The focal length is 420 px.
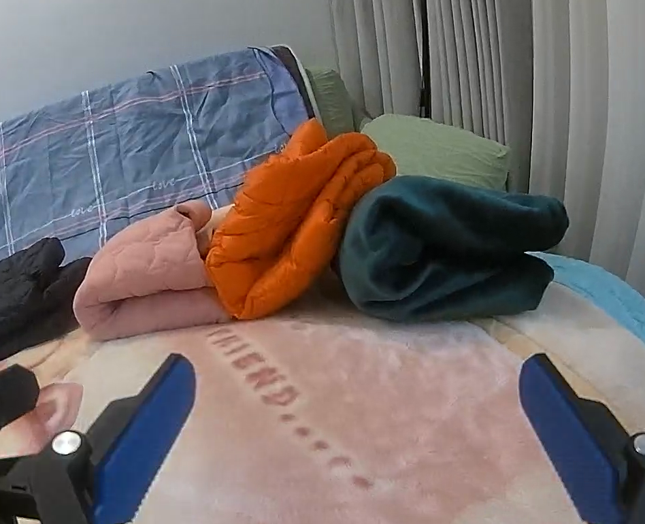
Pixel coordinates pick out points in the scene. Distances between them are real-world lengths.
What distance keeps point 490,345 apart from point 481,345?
0.01 m

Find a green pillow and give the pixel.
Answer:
[444, 148]

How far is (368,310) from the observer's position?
0.43m

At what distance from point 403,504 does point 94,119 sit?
49.28 inches

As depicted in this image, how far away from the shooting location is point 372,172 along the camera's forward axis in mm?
490

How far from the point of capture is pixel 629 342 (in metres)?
0.36

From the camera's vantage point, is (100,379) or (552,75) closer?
(100,379)

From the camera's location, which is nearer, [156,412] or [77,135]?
[156,412]

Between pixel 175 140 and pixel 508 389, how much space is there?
1098 mm

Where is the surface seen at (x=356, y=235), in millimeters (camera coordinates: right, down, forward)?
(34, -26, 409)

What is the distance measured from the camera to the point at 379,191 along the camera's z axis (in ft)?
1.33

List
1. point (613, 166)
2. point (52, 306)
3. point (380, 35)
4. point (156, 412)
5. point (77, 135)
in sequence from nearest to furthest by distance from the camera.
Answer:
1. point (156, 412)
2. point (52, 306)
3. point (613, 166)
4. point (77, 135)
5. point (380, 35)

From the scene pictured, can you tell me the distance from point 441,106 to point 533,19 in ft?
1.35

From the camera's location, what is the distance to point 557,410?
87mm

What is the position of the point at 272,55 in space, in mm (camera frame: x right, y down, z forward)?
(-175, -677, 1260)

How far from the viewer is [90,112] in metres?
1.07

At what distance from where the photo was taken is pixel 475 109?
1026 millimetres

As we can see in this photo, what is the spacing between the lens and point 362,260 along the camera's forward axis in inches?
16.03
